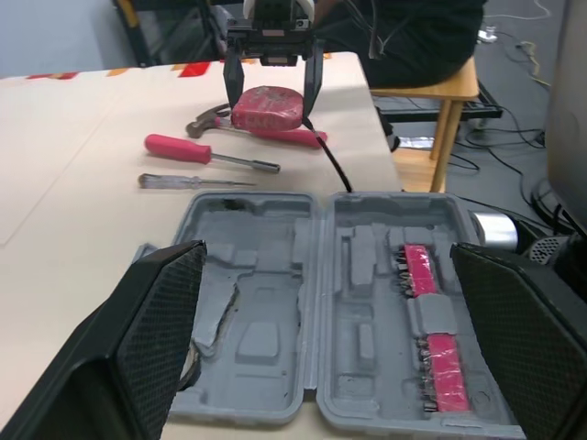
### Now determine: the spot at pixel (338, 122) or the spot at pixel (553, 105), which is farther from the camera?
spot at pixel (338, 122)

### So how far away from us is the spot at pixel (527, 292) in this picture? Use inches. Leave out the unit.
2.7

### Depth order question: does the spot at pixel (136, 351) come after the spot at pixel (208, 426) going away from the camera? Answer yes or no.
no

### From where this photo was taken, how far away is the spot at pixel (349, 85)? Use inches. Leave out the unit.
21.2

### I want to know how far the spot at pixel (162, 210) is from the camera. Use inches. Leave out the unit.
13.9

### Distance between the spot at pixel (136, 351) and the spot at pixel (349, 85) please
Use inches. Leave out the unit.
21.2

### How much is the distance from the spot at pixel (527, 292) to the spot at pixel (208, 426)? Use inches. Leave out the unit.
7.8

